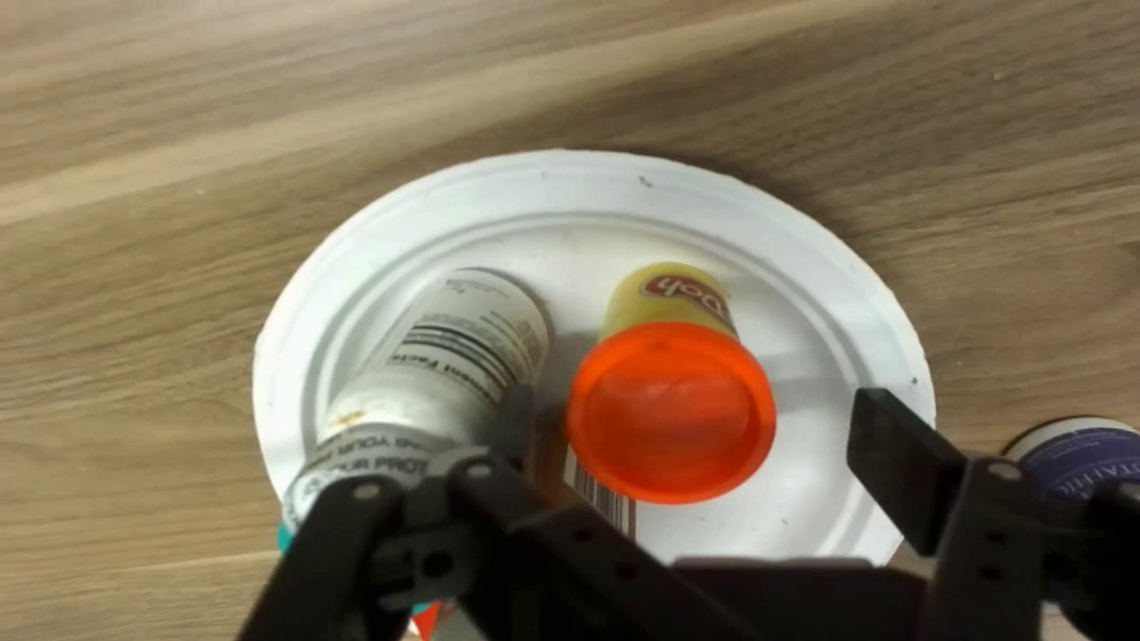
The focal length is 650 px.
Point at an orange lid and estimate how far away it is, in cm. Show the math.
Pixel: (671, 412)
Endpoints: (567, 413), (775, 413)
Size in the image = 775 - 567 = 208 px
Actual size ≈ 5.0 cm
Distance from the camera = focal length × actual size / size in the image = 650 × 5.0 / 208 = 15.6 cm
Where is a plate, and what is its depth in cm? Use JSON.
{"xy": [559, 216], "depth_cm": 17.3}
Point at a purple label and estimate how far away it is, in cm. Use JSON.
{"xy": [1087, 457], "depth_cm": 19.6}
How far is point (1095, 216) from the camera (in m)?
0.18
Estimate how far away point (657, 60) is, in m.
0.17
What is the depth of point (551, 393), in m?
0.22
